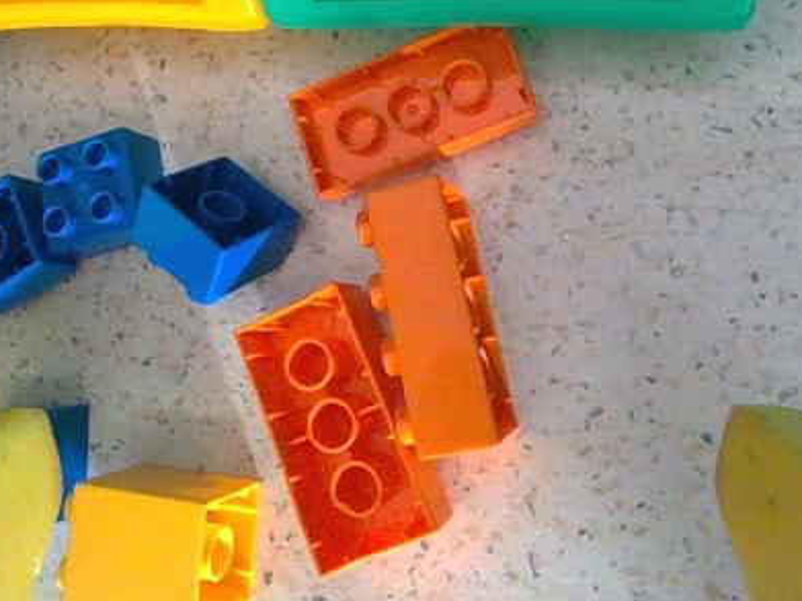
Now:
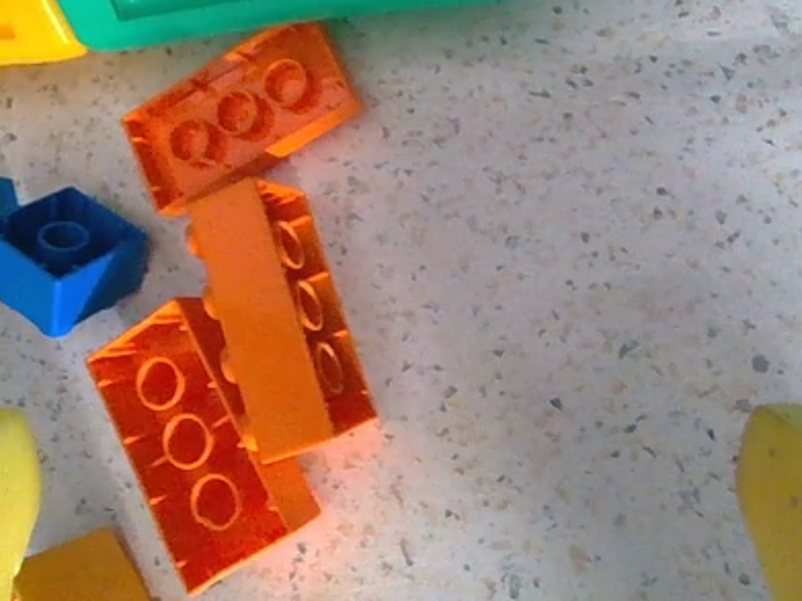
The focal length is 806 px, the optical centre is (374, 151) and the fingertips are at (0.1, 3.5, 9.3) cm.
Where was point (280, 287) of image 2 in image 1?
[455, 286]
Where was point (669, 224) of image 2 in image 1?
out of view
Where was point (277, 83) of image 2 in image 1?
[453, 82]
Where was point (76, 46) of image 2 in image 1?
[261, 19]
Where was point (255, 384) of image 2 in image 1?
[420, 379]
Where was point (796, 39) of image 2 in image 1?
out of view
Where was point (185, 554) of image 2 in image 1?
[320, 537]
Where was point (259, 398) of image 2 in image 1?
[423, 394]
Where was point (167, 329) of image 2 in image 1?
[323, 312]
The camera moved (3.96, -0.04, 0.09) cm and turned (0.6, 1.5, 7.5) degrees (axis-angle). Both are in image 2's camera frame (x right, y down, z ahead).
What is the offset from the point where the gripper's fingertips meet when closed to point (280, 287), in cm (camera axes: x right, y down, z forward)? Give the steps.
Same point in image 1: (455, 286)
Lens distortion: small
Without the rotation = (455, 286) rotated by (-0.6, -1.5, -7.5) degrees = (451, 284)
Parallax in x = 451 - 280 = 171 px
Pixels from centre = 451 - 374 = 77 px
Depth = (focal length · move right - pixels from centre · move ahead) / parallax = (806 · 3.96 - 77 · 0.09) / 171 = (3191.76 - 6.93) / 171 = 3184.83 / 171 = 18.6 cm
Right of the camera = (x - centre x) · depth / focal length = (280 - 374) · 18.6 / 806 = -2.2 cm
Down from the camera = (y - centre y) · depth / focal length = (287 - 151) · 18.6 / 806 = 3.1 cm
From the fingertips = (right, down, depth) - fingertips = (-2.2, 3.1, 18.6) - (0.1, 3.5, 9.3) = (-2.3, -0.4, 9.3) cm
Between the fingers? no
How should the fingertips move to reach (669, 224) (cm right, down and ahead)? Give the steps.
Same point in image 1: out of view, so can't triangulate
Estimated depth ≈ 19.1 cm
Right of the camera = (x - centre x) · depth / focal length = (669 - 374) · 19.1 / 806 = 7.0 cm
Down from the camera = (y - centre y) · depth / focal length = (224 - 151) · 19.1 / 806 = 1.7 cm
From the fingertips = (right, down, depth) - fingertips = (7.0, 1.7, 19.1) - (0.1, 3.5, 9.3) = (6.9, -1.8, 9.8) cm
Between the fingers? no
